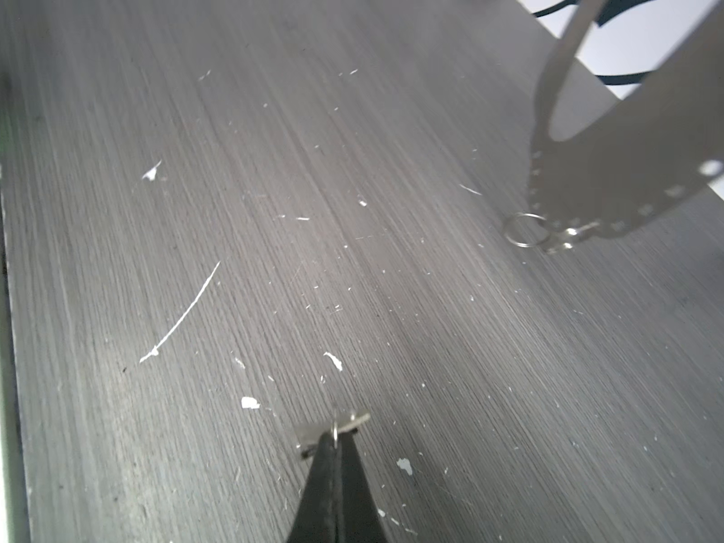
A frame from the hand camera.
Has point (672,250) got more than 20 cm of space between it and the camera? yes
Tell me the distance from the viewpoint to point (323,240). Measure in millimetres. The camera sees point (323,240) at a depth of 245 mm.
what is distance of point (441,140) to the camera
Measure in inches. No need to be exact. The distance between the lens and point (441,140) is 13 in.
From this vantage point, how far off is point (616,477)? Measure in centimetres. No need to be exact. The depth of point (616,477) is 22 cm.
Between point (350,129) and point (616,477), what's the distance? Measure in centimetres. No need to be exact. A string stretched from point (350,129) to point (616,477) would measure 34 cm.
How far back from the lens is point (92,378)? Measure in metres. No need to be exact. The range from the camera to point (92,378) is 0.17 m.
